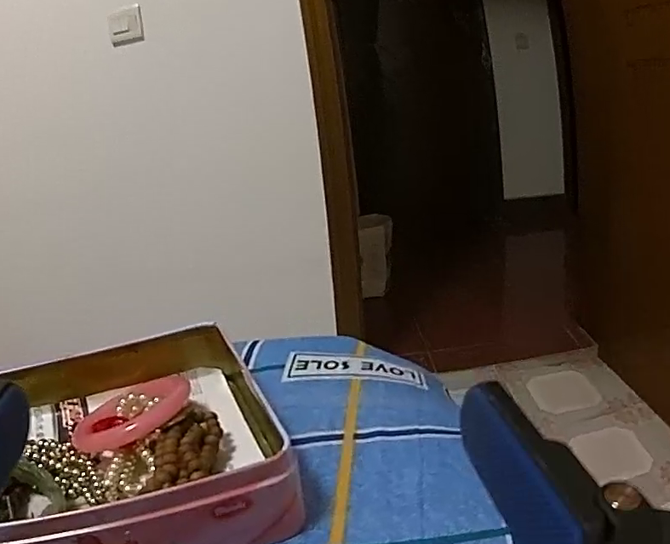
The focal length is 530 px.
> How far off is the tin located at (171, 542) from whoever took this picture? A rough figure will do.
19 cm.
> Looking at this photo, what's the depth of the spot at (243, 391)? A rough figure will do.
31 cm.
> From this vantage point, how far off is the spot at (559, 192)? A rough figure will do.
295 cm.
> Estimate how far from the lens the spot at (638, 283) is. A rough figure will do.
120 cm.
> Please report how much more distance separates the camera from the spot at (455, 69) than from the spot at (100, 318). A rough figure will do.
132 cm.
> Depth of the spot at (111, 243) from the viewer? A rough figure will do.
128 cm.
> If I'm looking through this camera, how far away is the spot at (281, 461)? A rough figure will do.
20 cm.
